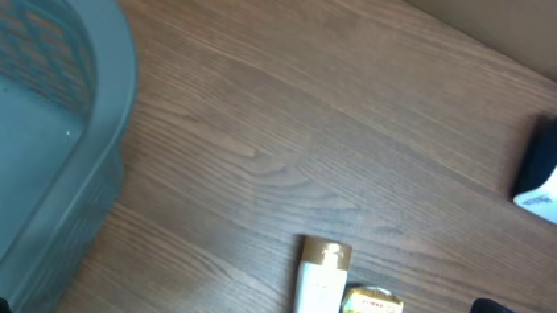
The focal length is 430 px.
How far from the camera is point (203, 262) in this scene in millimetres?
452

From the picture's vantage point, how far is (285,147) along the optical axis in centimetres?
49.2

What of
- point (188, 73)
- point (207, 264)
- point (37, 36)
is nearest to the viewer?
point (37, 36)

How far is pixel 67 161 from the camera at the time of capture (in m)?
0.180

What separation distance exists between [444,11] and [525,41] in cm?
9.8

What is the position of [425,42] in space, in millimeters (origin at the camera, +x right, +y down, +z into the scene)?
(176, -137, 547)

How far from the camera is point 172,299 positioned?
439mm

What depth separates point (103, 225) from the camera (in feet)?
1.445

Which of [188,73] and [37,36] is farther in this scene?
[188,73]

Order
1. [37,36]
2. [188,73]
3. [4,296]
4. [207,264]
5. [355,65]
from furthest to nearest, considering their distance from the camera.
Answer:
[355,65], [188,73], [207,264], [37,36], [4,296]

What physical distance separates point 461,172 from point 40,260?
1.540 ft

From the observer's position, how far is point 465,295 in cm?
49.5

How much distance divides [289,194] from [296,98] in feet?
0.369

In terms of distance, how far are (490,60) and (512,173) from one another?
14.1cm

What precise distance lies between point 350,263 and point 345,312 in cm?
5.8

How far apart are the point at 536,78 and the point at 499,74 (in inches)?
1.86

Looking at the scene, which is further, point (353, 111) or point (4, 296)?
point (353, 111)

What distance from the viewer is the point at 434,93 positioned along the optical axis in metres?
0.536

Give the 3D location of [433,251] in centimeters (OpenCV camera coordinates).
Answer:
(17.2, 10.7, 49.8)

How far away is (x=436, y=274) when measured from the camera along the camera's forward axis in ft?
1.620

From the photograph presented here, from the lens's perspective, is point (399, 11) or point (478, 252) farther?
point (399, 11)

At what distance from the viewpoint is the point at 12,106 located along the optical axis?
0.414 metres

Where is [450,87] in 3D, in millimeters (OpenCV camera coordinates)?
(204, -82, 541)
